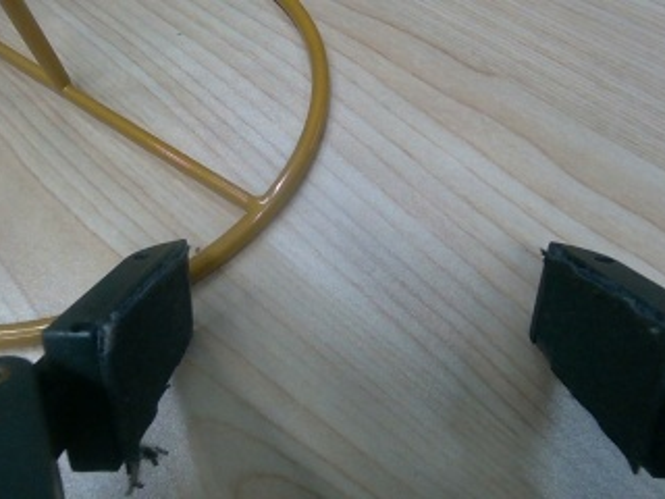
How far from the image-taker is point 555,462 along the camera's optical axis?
0.124m

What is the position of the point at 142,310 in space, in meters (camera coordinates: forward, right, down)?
(0.075, -0.032, 0.010)

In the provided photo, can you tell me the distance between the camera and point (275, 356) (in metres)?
0.133

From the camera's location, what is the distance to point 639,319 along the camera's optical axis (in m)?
0.072

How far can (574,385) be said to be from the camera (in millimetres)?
89

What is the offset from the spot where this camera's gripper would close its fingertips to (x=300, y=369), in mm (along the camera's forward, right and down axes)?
(19, -14, 28)

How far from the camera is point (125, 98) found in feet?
0.554

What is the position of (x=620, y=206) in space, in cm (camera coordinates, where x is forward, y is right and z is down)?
(15.1, 9.5, -1.4)

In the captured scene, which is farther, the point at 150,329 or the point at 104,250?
the point at 104,250

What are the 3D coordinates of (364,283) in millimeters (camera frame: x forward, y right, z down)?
(141, 10, 11)

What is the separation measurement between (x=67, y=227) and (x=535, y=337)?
0.474 feet

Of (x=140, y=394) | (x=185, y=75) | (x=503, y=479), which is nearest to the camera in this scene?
(x=140, y=394)

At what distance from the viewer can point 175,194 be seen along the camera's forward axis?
0.505ft

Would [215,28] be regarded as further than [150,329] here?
Yes

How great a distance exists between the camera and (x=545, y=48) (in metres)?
0.179

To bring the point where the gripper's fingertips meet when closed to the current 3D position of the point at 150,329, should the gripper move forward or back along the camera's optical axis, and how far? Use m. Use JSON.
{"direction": "back", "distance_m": 0.035}

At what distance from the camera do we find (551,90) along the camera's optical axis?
0.561 ft

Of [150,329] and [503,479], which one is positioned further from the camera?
[503,479]

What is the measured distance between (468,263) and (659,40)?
0.128 m

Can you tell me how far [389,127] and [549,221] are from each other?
0.206 feet

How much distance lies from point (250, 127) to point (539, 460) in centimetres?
13.9

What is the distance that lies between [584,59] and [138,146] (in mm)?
173

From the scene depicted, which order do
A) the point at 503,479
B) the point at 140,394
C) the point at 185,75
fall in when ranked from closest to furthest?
the point at 140,394 < the point at 503,479 < the point at 185,75

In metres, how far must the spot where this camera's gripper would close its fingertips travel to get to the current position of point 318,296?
0.030

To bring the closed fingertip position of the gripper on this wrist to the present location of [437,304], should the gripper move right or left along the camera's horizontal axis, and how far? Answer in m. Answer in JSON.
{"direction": "right", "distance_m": 0.027}

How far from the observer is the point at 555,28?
18.3 cm

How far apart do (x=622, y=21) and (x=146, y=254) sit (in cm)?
20.3
